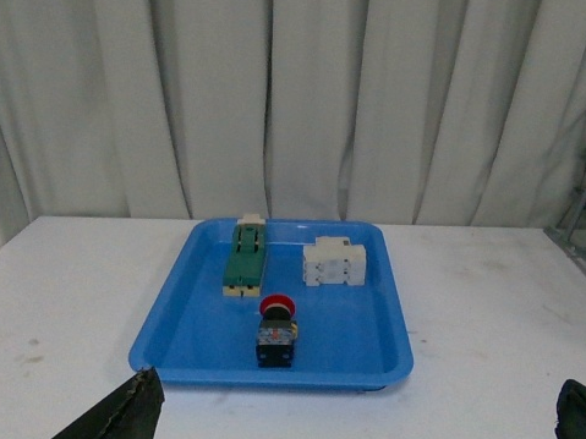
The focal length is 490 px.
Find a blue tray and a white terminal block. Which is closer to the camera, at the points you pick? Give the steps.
Blue tray: at (197, 335), depth: about 52.7 cm
White terminal block: at (333, 259), depth: about 59.6 cm
Depths: 52.7 < 59.6
Closer: blue tray
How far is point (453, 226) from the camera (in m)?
0.773
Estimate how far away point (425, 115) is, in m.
0.653
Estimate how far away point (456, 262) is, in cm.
67.8
